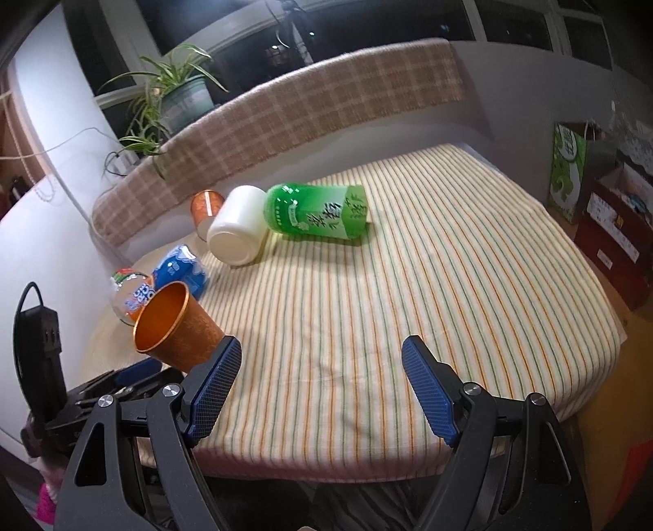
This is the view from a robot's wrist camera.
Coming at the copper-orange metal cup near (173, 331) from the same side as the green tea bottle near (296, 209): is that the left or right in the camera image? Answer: Right.
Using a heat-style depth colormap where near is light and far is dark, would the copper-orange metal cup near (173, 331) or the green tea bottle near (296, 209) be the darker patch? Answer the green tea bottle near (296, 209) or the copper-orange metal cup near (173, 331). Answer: The green tea bottle.
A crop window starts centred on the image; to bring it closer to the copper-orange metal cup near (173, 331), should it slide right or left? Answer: Left.
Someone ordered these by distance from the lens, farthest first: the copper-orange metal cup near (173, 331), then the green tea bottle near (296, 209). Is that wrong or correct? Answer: Wrong.
